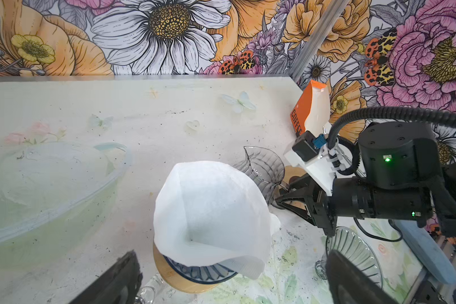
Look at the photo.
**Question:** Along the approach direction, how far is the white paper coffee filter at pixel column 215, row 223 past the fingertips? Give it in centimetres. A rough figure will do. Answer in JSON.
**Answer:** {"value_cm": 10}

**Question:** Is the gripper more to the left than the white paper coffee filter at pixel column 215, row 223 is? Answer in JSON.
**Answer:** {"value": false}

